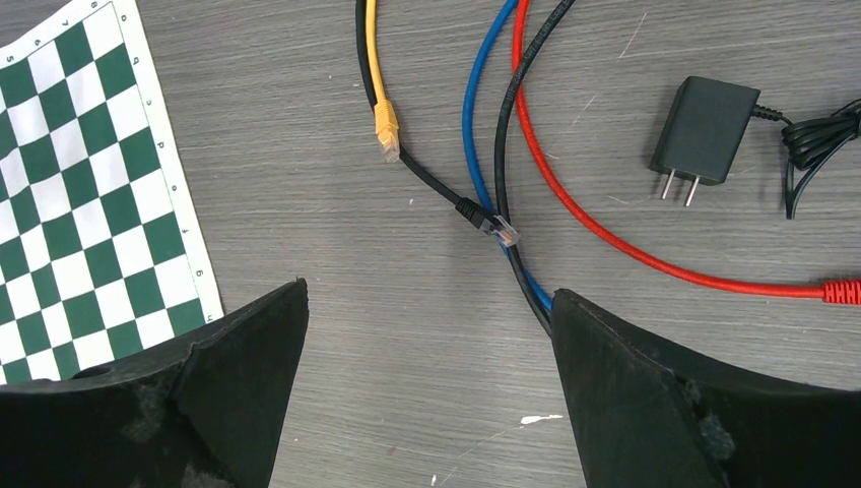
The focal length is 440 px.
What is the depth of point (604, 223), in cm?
26.4
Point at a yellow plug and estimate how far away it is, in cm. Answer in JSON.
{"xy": [384, 109], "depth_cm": 28.6}
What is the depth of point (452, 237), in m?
0.292
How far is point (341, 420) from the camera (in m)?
0.323
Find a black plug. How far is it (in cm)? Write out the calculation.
Position in the image: (713, 104)
Edges: (664, 127), (735, 153)
Apparent span = √((735 − 664)² + (153 − 127)²) = 76 px
Actual span ≈ 3.7 cm
Depth = focal length × actual span / apparent span = 440 × 3.7 / 76 = 21.4 cm
